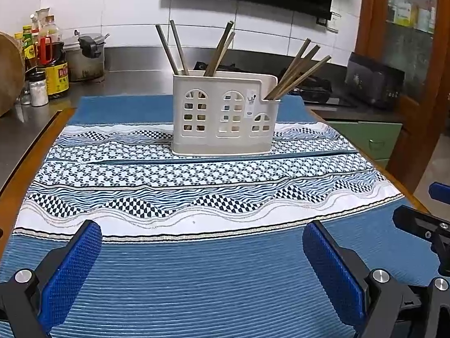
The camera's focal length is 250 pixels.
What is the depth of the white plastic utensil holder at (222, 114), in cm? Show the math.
Actual size ≈ 18.7 cm
Edges: (174, 112), (277, 114)
Size in pixels = √((277 - 174)² + (114 - 112)²) = 103 px
Depth = focal length · actual size / size in pixels = 250 · 18.7 / 103 = 45.4 cm
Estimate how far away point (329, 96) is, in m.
1.061
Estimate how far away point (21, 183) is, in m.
0.356
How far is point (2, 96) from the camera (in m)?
0.567
